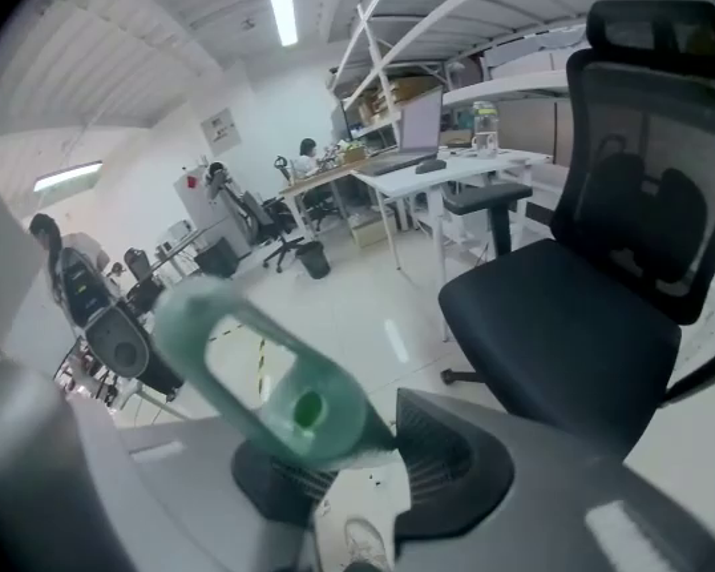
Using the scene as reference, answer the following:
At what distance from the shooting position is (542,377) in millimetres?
249

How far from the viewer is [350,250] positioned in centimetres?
199.5

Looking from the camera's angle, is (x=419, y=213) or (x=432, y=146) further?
(x=419, y=213)

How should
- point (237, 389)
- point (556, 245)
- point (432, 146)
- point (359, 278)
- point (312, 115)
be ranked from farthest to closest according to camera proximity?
point (312, 115)
point (359, 278)
point (237, 389)
point (432, 146)
point (556, 245)

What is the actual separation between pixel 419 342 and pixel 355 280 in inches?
30.29

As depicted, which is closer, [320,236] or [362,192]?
[320,236]

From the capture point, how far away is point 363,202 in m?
3.006

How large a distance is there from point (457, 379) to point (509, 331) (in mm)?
502

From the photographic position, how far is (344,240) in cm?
223.6

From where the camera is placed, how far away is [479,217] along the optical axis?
1.332 meters

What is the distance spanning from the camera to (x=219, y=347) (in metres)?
1.514

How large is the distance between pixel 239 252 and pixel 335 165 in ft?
7.110

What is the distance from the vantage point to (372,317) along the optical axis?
1.225 m

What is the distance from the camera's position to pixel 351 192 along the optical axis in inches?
122.21

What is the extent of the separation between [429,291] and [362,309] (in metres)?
0.452

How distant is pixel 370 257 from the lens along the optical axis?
1777 mm

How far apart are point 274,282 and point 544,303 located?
2.117 meters

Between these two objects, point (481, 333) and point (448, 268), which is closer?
point (481, 333)

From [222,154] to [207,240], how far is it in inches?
51.46

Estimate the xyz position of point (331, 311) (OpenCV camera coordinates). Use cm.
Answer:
(-18.1, 17.9, 138.9)

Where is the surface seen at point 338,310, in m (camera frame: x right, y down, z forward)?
(-0.133, 0.168, 1.379)

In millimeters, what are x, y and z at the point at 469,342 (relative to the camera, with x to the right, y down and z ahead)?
(237, 119, 378)

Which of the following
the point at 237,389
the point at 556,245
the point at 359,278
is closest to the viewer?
the point at 556,245
